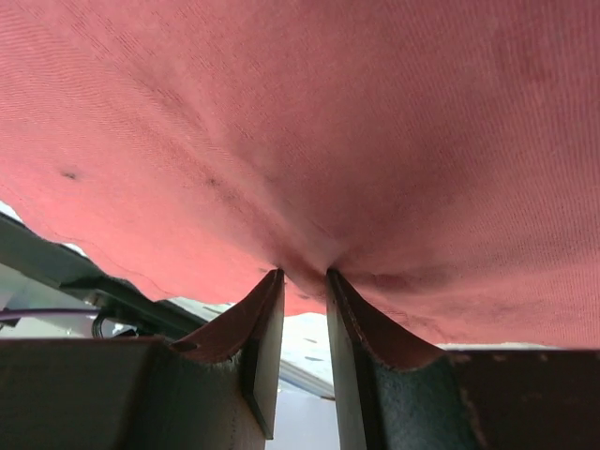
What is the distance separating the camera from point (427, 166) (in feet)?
0.28

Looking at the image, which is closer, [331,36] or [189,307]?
[331,36]

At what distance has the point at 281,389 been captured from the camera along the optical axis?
0.57 metres

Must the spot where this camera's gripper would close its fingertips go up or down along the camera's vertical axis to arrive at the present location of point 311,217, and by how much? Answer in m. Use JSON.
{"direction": "up", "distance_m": 0.022}

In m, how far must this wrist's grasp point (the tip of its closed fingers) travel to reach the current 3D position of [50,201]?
0.12

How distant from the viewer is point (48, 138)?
115 mm

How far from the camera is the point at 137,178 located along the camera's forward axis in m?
0.12

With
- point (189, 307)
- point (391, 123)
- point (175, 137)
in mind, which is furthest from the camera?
point (189, 307)

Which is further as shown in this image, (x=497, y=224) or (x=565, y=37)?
(x=497, y=224)

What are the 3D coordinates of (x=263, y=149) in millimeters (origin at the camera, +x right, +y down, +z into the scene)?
(-11, -21, 95)

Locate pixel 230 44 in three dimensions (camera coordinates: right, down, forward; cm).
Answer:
(-1.5, -3.7, 7.2)

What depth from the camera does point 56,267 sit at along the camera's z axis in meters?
0.25

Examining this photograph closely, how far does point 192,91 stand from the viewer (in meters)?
0.09

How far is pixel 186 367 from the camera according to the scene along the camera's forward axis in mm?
43

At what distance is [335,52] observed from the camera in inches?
2.68

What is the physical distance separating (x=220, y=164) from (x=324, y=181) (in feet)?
0.10

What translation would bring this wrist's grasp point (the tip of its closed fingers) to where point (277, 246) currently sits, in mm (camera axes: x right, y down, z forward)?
(-10, -12, -11)

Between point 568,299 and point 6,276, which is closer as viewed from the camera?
point 568,299

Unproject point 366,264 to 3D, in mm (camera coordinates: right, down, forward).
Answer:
(21, 12, 132)

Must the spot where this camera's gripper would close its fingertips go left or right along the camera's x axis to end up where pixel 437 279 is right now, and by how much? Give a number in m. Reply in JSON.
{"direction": "right", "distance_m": 0.046}

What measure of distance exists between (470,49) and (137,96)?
0.07 meters

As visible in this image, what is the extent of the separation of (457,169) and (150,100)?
7.6 cm

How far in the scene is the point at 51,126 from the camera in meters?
0.11

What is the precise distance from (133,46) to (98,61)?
1.2cm

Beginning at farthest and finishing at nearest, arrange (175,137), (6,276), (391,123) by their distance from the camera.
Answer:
(6,276) > (175,137) > (391,123)

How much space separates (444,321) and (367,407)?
106 mm

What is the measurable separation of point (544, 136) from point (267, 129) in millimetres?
59
